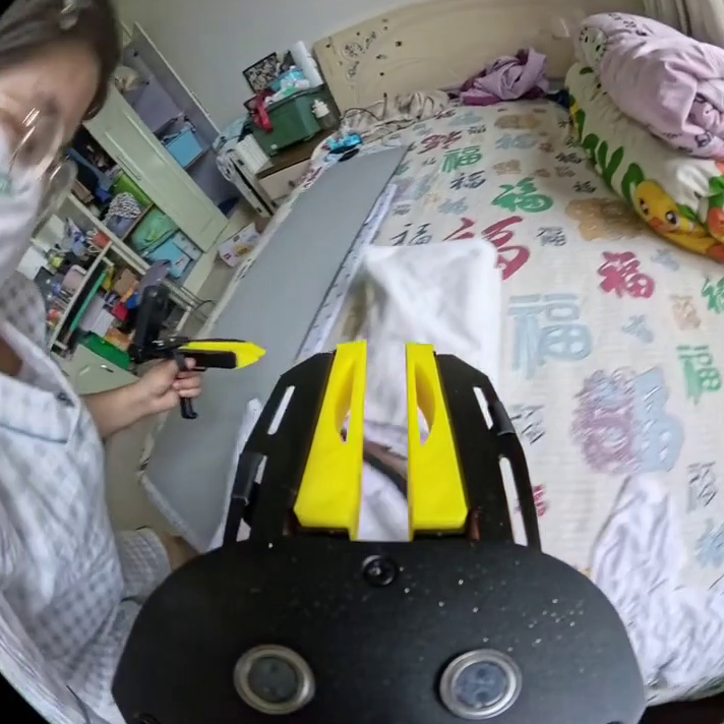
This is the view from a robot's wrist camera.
Determine whether pixel (192, 197) is positioned at a distance of less than 1000 mm from the camera. no
How much is the distance from pixel (523, 157) to pixel (553, 317) in mm? 543 mm
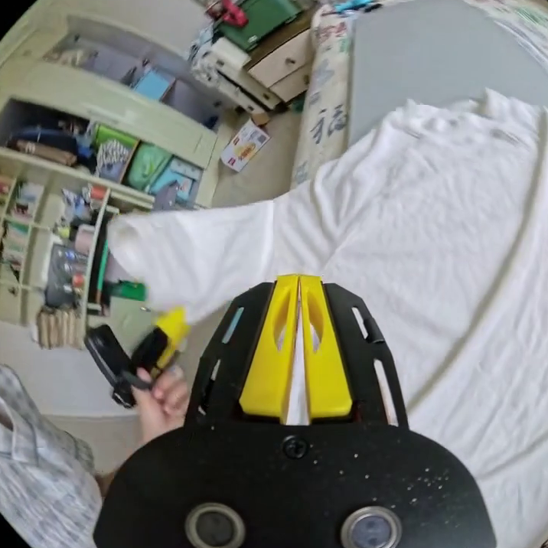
Determine whether pixel (277, 363) is positioned at a distance of less than 35 mm from the camera. no
How much is the distance from pixel (352, 217) to pixel (381, 318) in mm? 144 mm
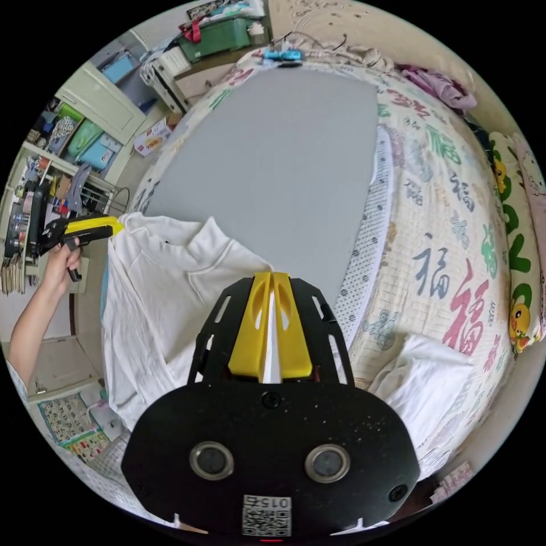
Determine whether pixel (197, 326) is positioned at a distance of less than 100 mm from the camera. no
How much is the distance from pixel (284, 152) to pixel (365, 265) in mm? 231 mm
